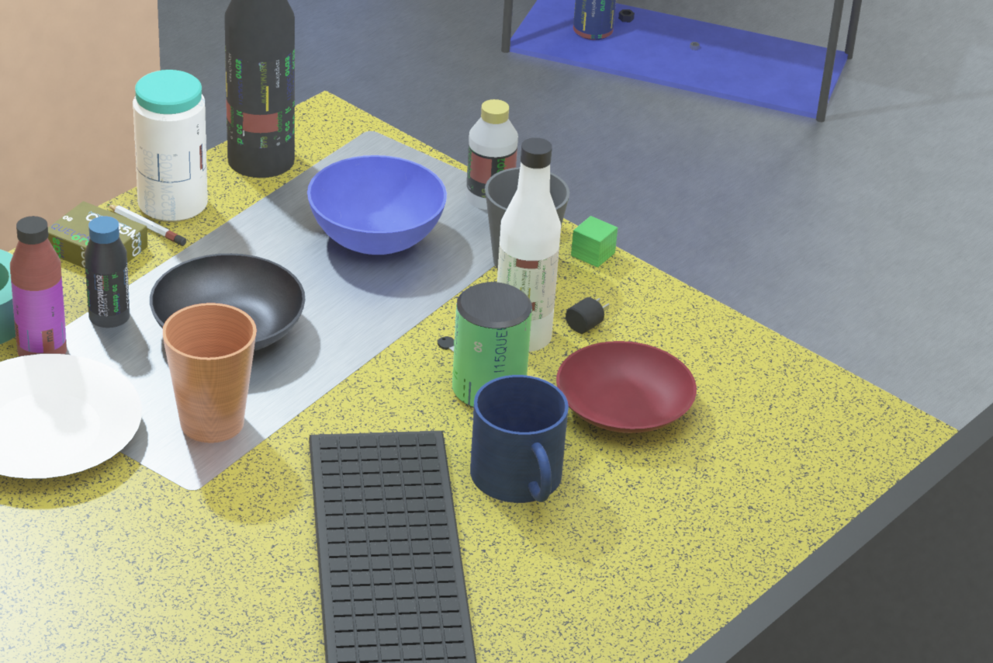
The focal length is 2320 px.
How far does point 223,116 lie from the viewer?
13.355 ft

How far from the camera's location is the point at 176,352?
217.2 centimetres

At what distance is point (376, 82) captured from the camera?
418.9 centimetres

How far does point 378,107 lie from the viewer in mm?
4122

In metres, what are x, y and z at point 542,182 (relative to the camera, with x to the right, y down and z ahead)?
(0.045, -0.146, 2.279)

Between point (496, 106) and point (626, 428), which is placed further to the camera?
point (496, 106)

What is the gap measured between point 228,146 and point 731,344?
2.046 ft

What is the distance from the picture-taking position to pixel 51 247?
2.27 meters

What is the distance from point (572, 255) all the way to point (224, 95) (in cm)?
173.3

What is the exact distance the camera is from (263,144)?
2.59 m

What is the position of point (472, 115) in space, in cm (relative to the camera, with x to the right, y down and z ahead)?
(-4.3, -38.3, 411.7)

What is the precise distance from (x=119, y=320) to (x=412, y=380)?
0.31 m

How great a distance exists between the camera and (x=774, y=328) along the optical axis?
3661 millimetres

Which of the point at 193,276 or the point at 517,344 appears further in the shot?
the point at 193,276

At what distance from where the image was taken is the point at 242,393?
222.2 centimetres

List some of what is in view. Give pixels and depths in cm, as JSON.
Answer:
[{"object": "bottle", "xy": [37, 291], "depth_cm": 227.1}, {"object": "pencil", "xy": [150, 225], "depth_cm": 251.5}]

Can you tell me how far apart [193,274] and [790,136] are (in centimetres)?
191.5

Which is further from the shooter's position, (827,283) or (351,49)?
(351,49)
